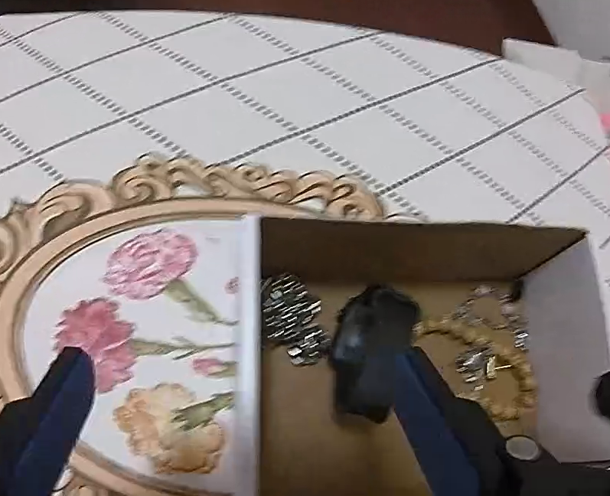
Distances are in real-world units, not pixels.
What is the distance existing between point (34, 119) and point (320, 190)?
17.9 cm

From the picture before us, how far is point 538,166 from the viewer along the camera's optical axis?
1.016 feet

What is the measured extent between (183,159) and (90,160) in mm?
54

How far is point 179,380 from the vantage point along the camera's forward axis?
211mm

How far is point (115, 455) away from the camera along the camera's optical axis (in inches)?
7.50

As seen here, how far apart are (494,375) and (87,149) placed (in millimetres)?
263

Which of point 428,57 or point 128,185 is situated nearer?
point 128,185

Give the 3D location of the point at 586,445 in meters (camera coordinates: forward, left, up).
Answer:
(0.190, -0.144, -0.098)

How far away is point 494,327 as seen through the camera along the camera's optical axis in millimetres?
251

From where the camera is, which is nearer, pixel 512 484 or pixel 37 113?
pixel 512 484

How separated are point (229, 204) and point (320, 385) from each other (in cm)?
10.6

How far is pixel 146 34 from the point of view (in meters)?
0.285

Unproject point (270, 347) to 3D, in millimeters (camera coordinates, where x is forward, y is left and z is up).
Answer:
(224, 16, -48)

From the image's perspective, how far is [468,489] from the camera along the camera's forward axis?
7.6cm

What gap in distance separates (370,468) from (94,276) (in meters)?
0.168

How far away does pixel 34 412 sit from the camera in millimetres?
80

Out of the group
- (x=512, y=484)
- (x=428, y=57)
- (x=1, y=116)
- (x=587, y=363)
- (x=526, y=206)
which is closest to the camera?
(x=512, y=484)

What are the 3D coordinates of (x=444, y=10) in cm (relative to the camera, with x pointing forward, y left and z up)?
(105.8, -37.5, 59.6)

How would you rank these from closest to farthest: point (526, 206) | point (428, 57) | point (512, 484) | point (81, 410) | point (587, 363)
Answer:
point (512, 484)
point (81, 410)
point (587, 363)
point (526, 206)
point (428, 57)

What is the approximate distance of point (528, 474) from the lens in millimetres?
71

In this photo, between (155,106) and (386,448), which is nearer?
(386,448)

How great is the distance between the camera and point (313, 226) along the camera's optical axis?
184 millimetres

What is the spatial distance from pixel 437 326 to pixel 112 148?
0.672ft
